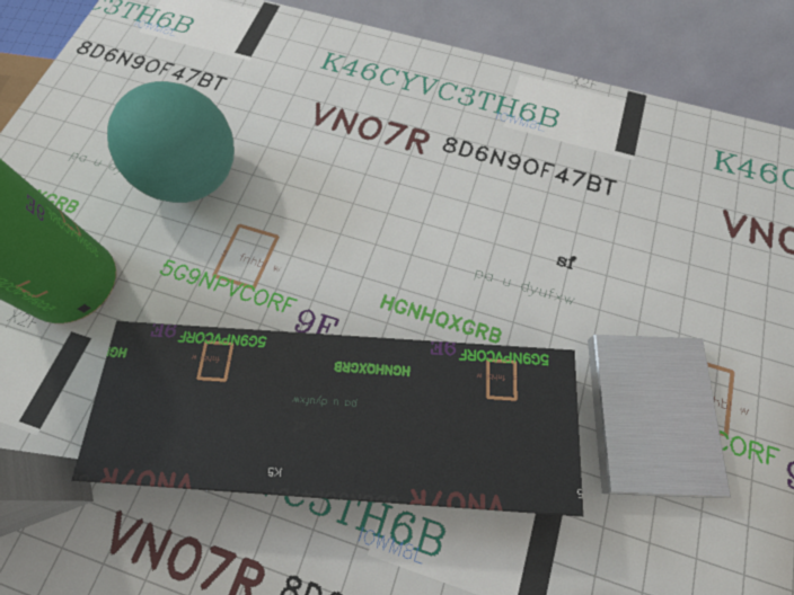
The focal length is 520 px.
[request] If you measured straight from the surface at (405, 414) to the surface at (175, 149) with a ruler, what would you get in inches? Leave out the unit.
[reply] 7.1
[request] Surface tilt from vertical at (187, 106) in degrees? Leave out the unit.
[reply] 54
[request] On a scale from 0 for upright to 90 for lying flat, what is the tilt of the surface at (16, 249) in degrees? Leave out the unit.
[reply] 0
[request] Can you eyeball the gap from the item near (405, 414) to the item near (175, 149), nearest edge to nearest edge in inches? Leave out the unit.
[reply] 2.9
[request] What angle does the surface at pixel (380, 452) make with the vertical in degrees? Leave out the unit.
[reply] 90
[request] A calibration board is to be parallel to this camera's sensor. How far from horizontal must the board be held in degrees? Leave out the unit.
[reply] 22
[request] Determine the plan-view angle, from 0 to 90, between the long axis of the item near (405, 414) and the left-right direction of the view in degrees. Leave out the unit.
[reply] 4
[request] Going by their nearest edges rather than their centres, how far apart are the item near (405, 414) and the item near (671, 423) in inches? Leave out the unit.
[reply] 0.7
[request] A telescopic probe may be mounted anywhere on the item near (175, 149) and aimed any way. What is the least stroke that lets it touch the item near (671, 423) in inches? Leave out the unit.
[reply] 8.9
